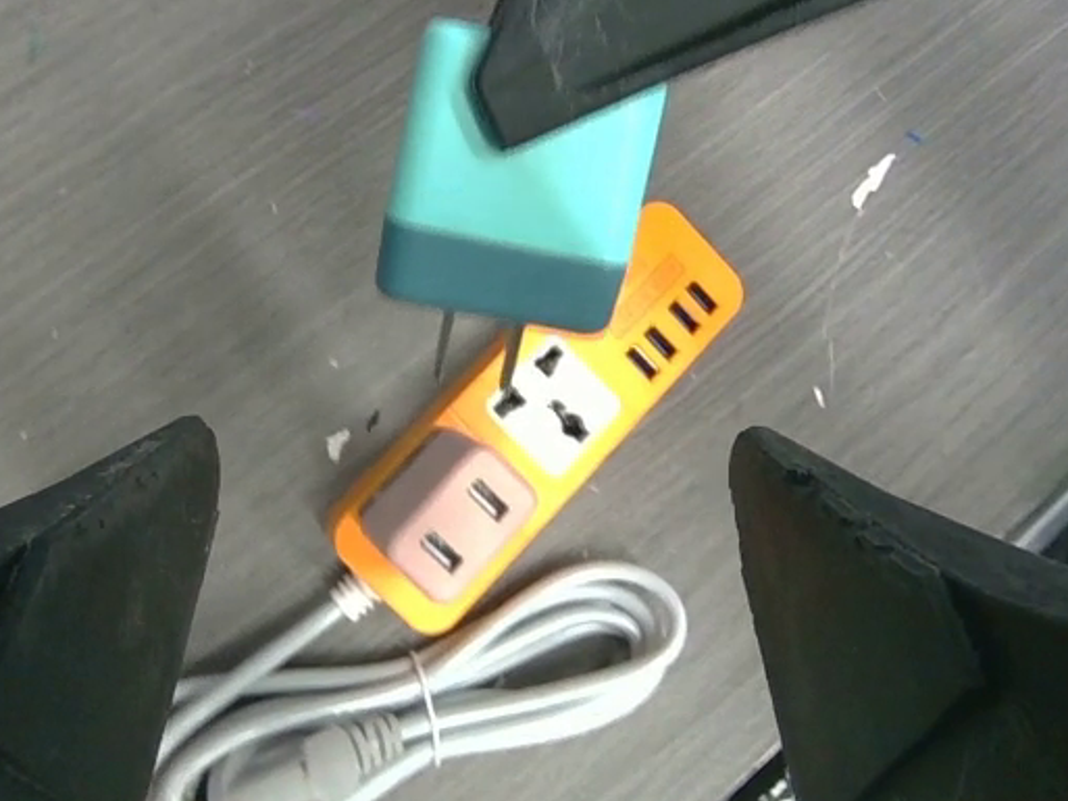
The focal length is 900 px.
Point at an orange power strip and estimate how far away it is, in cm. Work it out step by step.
Position in the image: (588, 379)
Edge pixels: (373, 588), (700, 233)
Span in pixels = √((700 − 373)² + (588 − 233)²) = 483 px
Real span ≈ 15.7 cm
Distance from the camera = focal length × real span / span in pixels = 900 × 15.7 / 483 = 29.3 cm
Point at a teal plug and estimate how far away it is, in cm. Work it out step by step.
Position in the image: (509, 225)
Edge pixels: (400, 154), (637, 210)
Span in pixels = √((637 − 400)² + (210 − 154)²) = 244 px
Real span ≈ 3.8 cm
Distance from the camera = focal length × real span / span in pixels = 900 × 3.8 / 244 = 14.0 cm
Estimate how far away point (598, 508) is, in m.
0.324
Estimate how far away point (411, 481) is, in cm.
25.1
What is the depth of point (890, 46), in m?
0.362
